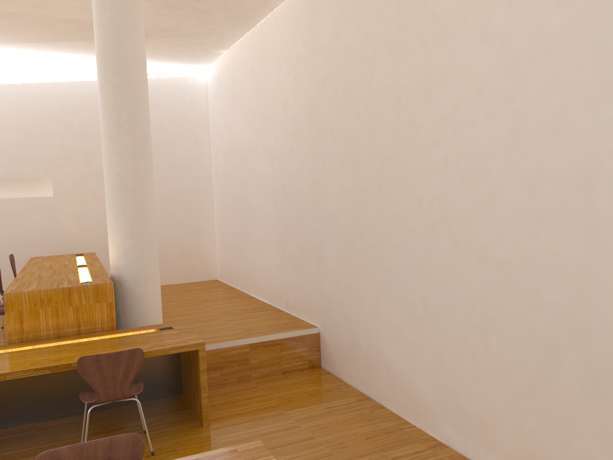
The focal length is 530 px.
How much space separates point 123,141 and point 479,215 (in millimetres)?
3112

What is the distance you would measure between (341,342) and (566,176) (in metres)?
2.61

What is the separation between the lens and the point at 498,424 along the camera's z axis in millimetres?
2890

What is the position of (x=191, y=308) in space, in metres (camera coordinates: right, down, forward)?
(-1.32, 0.90, 6.10)

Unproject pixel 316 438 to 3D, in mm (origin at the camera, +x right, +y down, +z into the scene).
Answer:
(69, 1366, 3477)

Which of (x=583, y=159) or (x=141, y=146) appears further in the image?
(x=141, y=146)

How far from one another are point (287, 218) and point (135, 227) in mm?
1547

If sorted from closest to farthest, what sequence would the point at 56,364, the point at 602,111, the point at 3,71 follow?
the point at 602,111, the point at 56,364, the point at 3,71

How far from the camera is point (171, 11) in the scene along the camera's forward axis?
5441mm

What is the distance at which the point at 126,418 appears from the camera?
3.95 meters

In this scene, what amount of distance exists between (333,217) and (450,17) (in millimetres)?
1948

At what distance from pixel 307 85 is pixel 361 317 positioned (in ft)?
7.01

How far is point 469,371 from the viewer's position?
308 cm

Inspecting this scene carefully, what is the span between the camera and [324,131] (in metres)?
4.57

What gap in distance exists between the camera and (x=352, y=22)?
159 inches

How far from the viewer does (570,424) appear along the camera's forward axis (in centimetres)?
246

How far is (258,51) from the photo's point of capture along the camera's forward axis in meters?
5.95

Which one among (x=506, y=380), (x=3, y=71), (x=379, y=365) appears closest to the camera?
(x=506, y=380)

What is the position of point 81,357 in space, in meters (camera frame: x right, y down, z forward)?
(-1.34, 0.76, 3.16)

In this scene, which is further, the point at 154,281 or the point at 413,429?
the point at 154,281

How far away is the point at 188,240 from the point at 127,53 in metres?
3.88

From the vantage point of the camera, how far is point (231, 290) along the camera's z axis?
717cm

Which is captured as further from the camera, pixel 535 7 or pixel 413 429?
pixel 413 429
